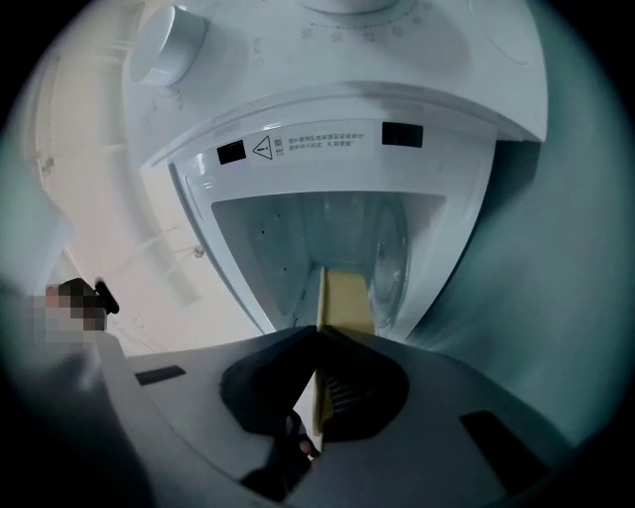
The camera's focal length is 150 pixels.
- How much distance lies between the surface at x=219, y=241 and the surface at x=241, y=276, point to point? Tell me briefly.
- Somewhere around 4.6 cm.
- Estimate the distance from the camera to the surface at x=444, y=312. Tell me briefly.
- Depth: 12.7 cm.
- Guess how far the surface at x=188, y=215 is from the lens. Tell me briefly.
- Roughly 11.1 cm.
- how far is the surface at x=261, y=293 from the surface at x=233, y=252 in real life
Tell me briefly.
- approx 7.4 cm
